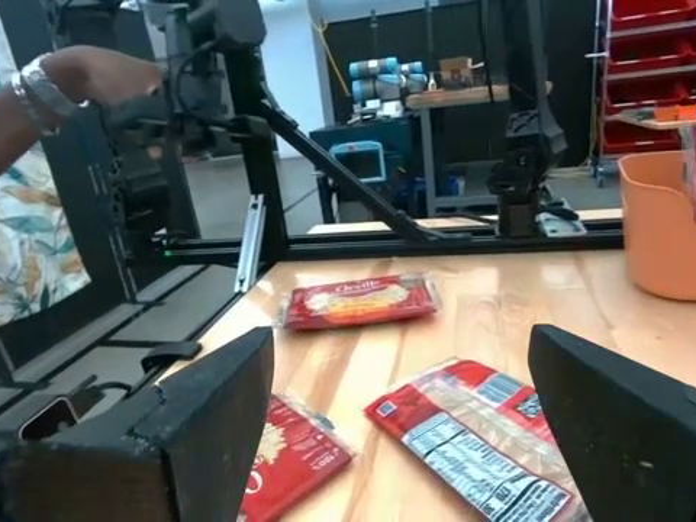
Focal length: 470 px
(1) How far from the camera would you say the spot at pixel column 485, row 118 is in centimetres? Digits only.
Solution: 297.9
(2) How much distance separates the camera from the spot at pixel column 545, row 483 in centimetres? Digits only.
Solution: 25.2
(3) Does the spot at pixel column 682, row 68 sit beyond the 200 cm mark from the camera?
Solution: Yes
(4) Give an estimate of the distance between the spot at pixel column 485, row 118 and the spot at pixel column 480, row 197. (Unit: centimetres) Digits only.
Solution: 54.2
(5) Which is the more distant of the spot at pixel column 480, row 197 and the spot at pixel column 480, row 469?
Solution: spot at pixel column 480, row 197
